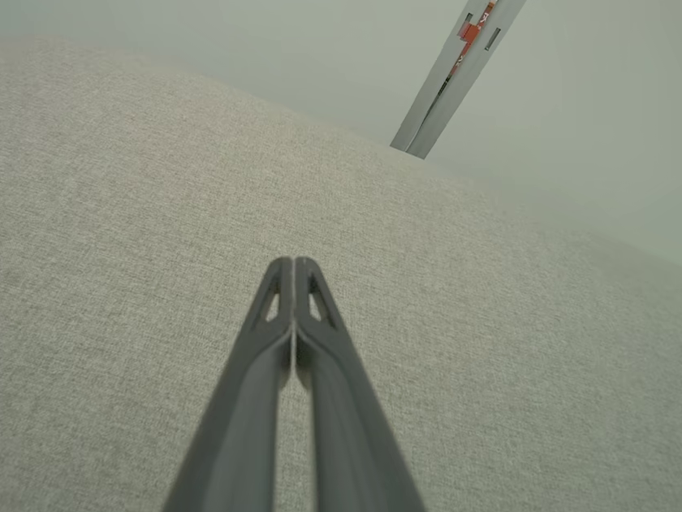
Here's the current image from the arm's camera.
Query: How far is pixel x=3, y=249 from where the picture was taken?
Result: 16.6 cm
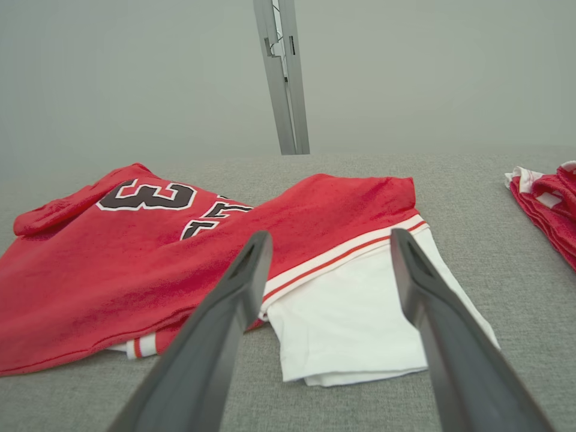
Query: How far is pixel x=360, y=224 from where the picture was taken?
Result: 24.7 cm
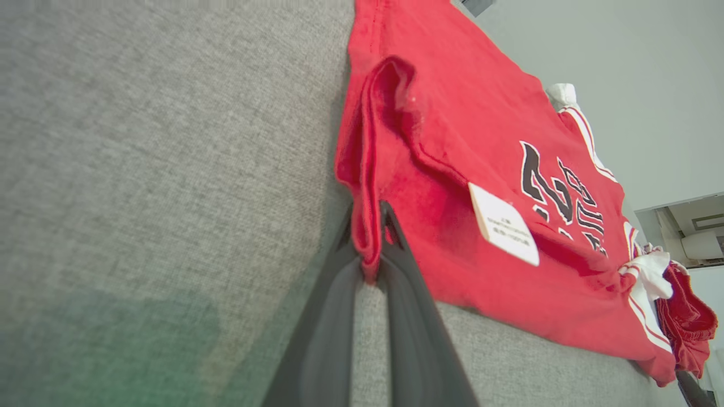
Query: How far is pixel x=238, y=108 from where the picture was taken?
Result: 9.1 cm
